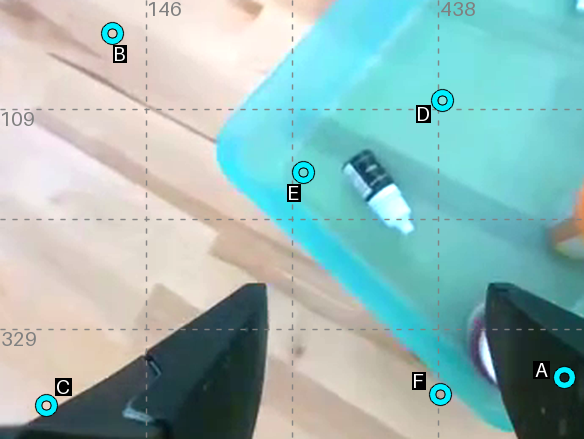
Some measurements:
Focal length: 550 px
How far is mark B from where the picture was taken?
361 millimetres

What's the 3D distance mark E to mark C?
210 millimetres

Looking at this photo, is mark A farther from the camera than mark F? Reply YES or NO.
NO

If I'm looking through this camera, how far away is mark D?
298 millimetres

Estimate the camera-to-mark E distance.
316 millimetres

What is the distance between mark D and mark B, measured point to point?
214 millimetres

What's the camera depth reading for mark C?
344 millimetres

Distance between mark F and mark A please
217 millimetres

